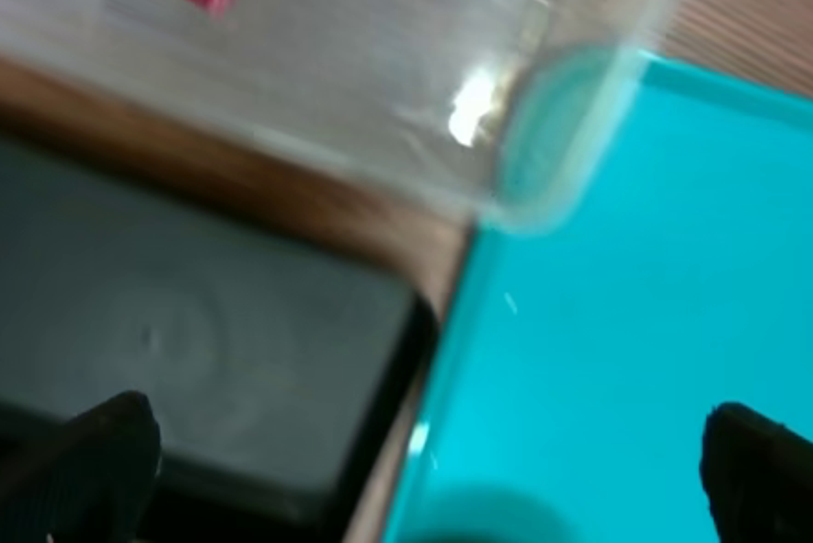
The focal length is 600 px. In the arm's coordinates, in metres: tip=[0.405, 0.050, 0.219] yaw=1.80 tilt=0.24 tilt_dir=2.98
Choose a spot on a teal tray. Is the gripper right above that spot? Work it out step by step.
Teal tray: at (775, 267)
Going straight down, the gripper lands at: (391, 179)
Offset right in the image ≈ 0.220 m
Offset up in the image ≈ -0.052 m
Image right, in the arm's axes = (cos(yaw), sin(yaw)) = (cos(1.80), sin(1.80)) = (-0.227, 0.974)
Image up, in the arm's axes = (-sin(yaw), cos(yaw)) = (-0.974, -0.227)
Move = offset right × image right + offset up × image up = 0.220 × (-0.227, 0.974) + (-0.052) × (-0.974, -0.227) = (0.001, 0.226) m
Target = tip + move = (0.405, 0.050) + (0.001, 0.226) = (0.406, 0.276) m
Length of the move = √(0.001² + 0.226²) = 0.226 m
Lined up (within 0.02 m)? 0.226 ≥ 0.02, so no
